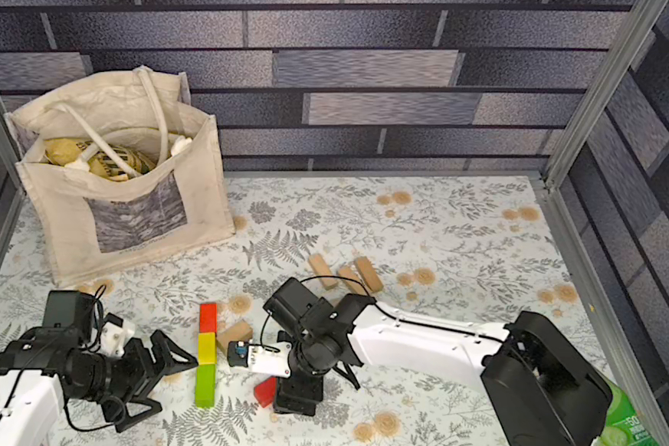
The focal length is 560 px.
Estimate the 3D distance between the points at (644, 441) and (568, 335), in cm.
22.3
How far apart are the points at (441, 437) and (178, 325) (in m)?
0.48
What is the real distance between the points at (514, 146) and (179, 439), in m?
0.93
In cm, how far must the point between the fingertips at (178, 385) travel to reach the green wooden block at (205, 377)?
11.9
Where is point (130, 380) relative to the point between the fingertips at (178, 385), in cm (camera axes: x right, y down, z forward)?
-4.9, -3.1, -8.6
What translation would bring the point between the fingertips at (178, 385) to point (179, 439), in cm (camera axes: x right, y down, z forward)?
-0.7, 10.4, 6.5
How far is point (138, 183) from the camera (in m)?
0.84
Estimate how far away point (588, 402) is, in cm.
51.6
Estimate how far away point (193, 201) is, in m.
1.00
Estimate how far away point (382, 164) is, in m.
1.27
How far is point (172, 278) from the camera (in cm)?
106.8
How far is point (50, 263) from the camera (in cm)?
101.2
